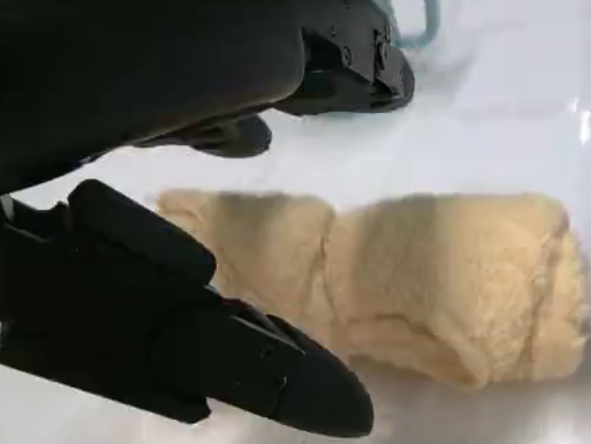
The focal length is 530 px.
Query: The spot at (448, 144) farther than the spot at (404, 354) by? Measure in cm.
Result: 12.2 centimetres, approximately.
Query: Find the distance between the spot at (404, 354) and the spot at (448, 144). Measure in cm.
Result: ~15.7 centimetres
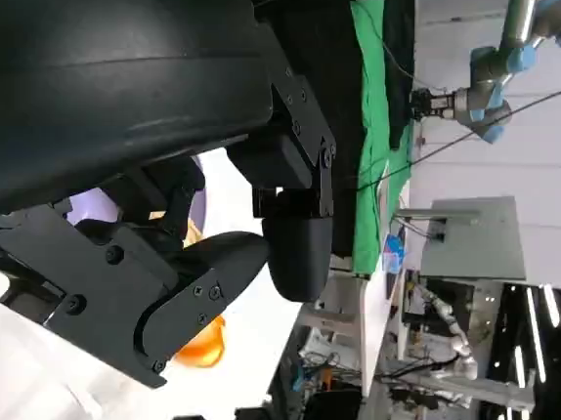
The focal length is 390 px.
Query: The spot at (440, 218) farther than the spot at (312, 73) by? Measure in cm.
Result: 70.0 centimetres, approximately.
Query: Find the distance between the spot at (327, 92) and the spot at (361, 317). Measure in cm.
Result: ~72.7 centimetres
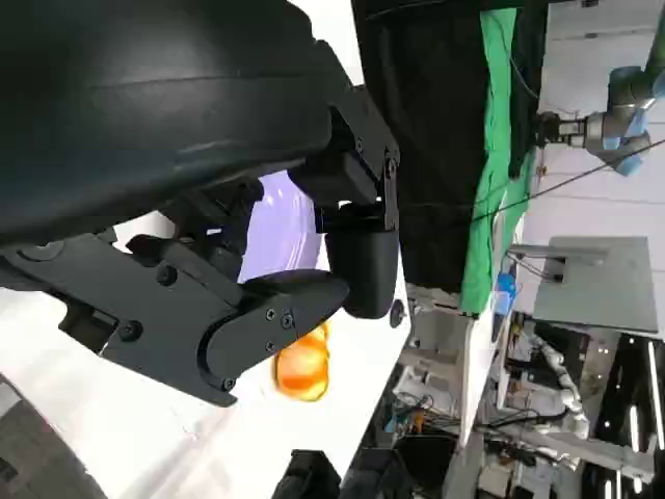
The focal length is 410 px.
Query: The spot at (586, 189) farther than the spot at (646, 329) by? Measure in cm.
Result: 63.3 centimetres, approximately.
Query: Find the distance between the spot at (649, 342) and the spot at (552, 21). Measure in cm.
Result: ~390.9 centimetres
